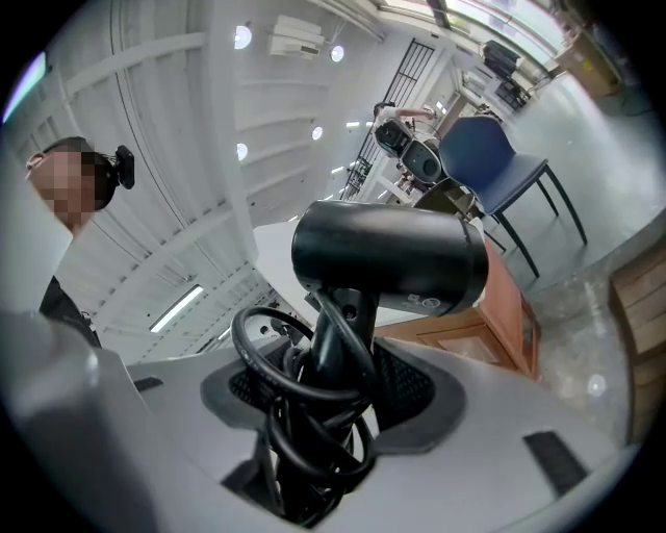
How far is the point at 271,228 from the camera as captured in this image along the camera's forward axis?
13.433ft

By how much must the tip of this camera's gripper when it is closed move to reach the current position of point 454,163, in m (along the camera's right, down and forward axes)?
(0.737, -0.647, 0.622)

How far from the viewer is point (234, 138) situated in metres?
1.119

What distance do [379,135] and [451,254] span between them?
185.2 centimetres

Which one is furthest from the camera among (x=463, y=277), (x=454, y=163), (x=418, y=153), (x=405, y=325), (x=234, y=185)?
(x=234, y=185)

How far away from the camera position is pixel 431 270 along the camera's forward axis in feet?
0.310

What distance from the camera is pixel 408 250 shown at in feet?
0.315

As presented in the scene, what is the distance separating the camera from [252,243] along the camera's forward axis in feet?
8.625

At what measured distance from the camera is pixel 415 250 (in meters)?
0.095

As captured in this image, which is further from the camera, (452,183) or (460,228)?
(452,183)

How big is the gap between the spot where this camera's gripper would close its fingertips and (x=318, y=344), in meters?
0.009

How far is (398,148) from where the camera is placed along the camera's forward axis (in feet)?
4.511

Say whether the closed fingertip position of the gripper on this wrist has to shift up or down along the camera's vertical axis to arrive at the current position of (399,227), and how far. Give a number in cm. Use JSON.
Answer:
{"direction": "up", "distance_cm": 7.6}

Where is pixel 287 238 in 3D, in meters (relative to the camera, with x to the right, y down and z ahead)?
(-1.267, -0.601, 4.111)

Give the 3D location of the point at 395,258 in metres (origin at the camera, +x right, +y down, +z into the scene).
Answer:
(0.040, -0.002, 0.097)

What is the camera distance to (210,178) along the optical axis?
56.33 inches

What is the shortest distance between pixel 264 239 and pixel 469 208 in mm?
3956

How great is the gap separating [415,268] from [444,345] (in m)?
0.574

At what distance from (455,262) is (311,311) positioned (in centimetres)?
322.7

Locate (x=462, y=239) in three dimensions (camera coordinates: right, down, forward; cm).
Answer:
(9.0, -1.5, 9.2)

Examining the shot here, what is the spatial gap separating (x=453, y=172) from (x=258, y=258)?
355.8 cm

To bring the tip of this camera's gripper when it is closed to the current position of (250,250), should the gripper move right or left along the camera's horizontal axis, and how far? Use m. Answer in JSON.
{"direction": "left", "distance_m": 1.569}

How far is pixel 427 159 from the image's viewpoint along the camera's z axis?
1.208 meters

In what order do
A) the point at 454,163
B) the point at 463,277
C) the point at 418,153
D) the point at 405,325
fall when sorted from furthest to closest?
the point at 418,153 → the point at 454,163 → the point at 405,325 → the point at 463,277

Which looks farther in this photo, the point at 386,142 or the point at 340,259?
the point at 386,142

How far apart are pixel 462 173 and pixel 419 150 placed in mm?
716

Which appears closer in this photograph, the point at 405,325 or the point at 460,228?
the point at 460,228
